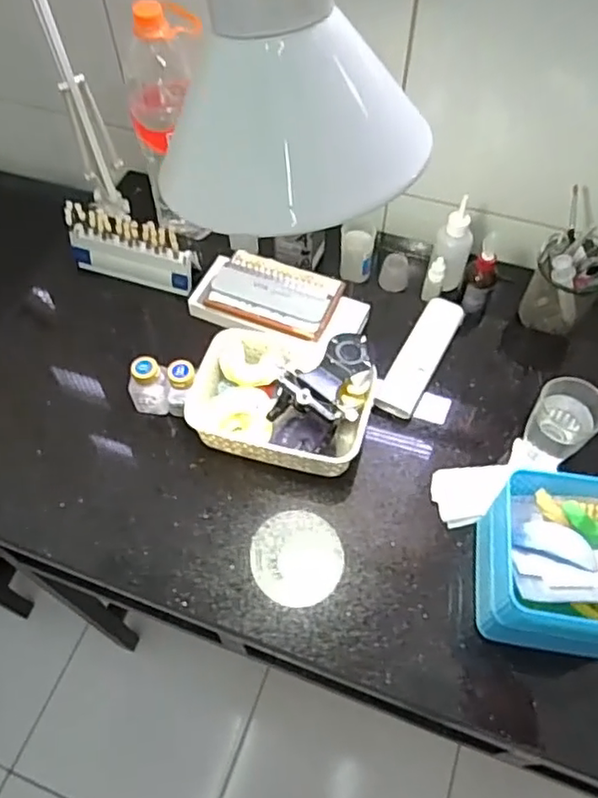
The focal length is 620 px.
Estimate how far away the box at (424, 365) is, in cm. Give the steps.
Edges: (448, 300), (388, 413)
Physical span ≈ 15.8 cm
Span in pixels = √((448 − 388)² + (413 − 300)²) = 128 px
Distance = focal length × physical span / span in pixels = 620 × 15.8 / 128 = 76.5 cm
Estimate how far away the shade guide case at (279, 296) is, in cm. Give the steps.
Edges: (200, 280), (362, 327)
Physical span ≈ 21.4 cm
Span in pixels = √((362 − 200)² + (327 − 280)²) = 169 px
Distance = focal length × physical span / span in pixels = 620 × 21.4 / 169 = 78.5 cm
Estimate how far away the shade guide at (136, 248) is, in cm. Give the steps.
Edges: (67, 229), (193, 264)
Physical span ≈ 17.5 cm
Span in pixels = √((193 − 67)² + (264 − 229)²) = 131 px
Distance = focal length × physical span / span in pixels = 620 × 17.5 / 131 = 82.8 cm
